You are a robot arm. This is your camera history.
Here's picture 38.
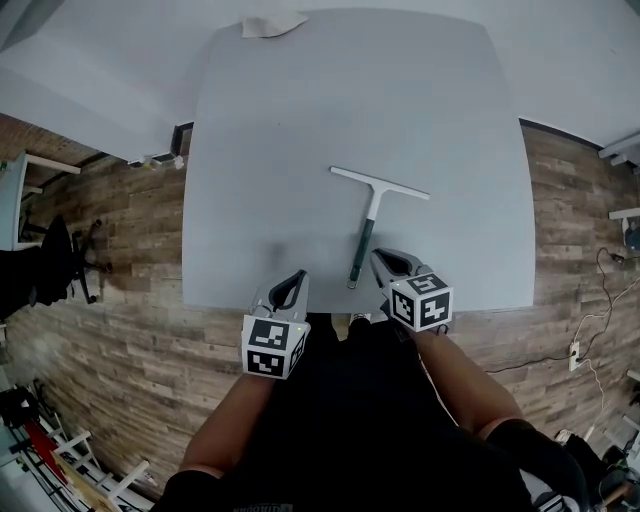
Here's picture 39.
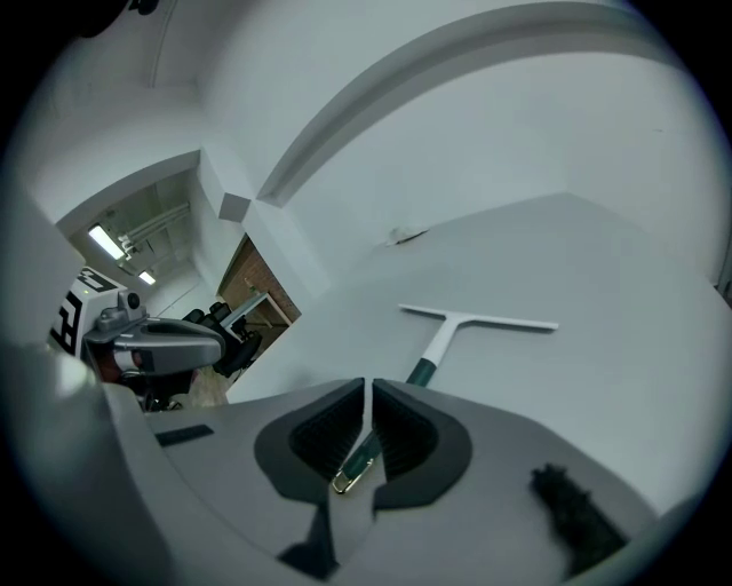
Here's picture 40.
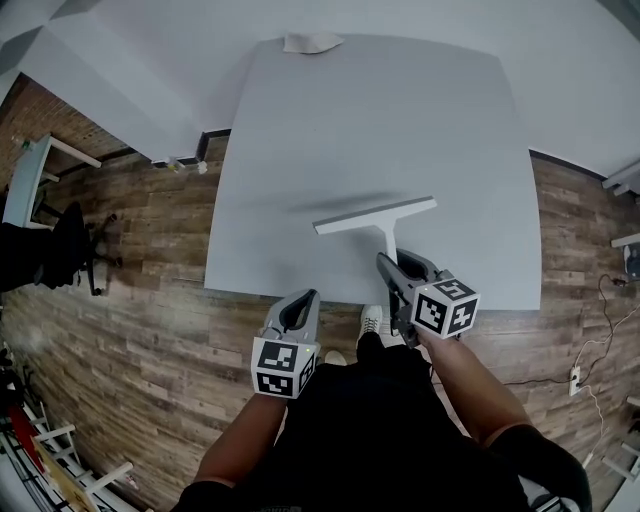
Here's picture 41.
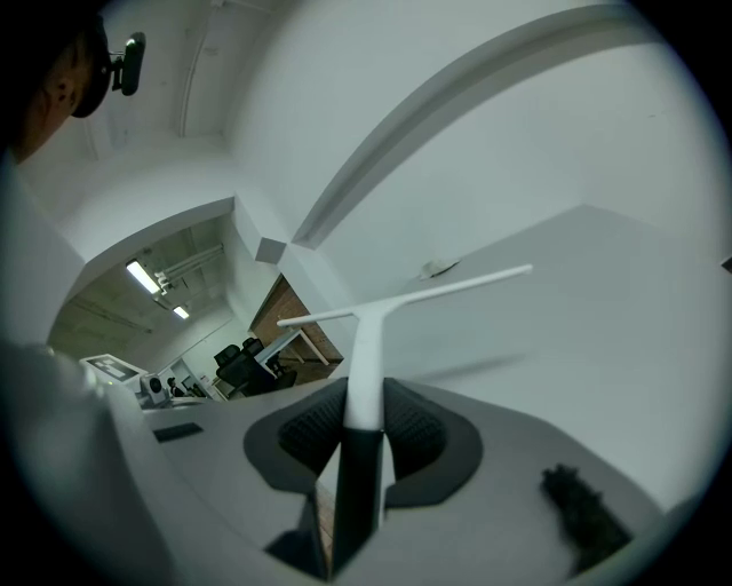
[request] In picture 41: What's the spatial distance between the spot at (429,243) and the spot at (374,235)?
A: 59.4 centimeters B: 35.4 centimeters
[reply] B
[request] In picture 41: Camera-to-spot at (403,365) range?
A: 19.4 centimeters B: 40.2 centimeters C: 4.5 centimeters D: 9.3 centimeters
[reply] B
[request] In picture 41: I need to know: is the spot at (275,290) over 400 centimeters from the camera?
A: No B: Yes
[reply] A
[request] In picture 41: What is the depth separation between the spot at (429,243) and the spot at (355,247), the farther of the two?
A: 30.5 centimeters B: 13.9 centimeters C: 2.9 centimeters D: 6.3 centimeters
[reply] A
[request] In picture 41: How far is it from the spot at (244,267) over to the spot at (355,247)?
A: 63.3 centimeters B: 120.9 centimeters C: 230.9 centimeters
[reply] C
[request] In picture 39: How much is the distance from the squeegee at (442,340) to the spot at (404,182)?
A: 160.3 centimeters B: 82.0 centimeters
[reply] B
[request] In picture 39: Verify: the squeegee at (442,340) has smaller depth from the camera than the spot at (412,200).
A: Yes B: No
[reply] A
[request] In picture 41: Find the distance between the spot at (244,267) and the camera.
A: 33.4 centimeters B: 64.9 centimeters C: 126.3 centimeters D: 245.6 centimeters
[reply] D
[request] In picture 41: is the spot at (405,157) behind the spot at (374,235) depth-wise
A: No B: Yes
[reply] A
